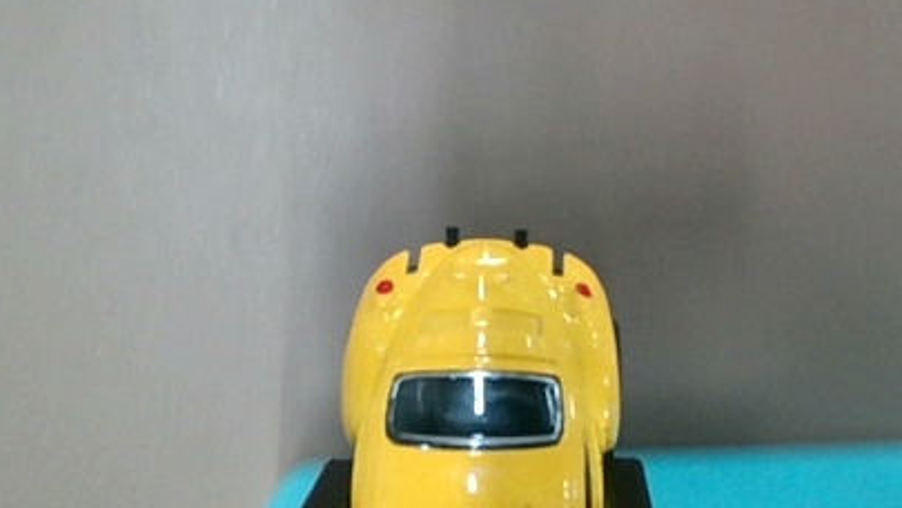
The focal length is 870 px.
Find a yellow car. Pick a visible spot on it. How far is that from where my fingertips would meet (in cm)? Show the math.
Where the fingertips would meet: at (480, 505), depth ≈ 16.4 cm
Yellow car: at (479, 357), depth ≈ 13.5 cm
Forward = object depth − fingertip depth = 13.5 − 16.4 = -2.9 cm
Right of the fingertips ≈ 0.2 cm
Down from the fingertips ≈ -3.4 cm
Total distance = √(forward² + right² + down²) = √((-2.9)² + 0.2² + (-3.4)²) = 4.5 cm
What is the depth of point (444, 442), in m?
0.131
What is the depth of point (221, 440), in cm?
29.4
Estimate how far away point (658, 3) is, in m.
0.309
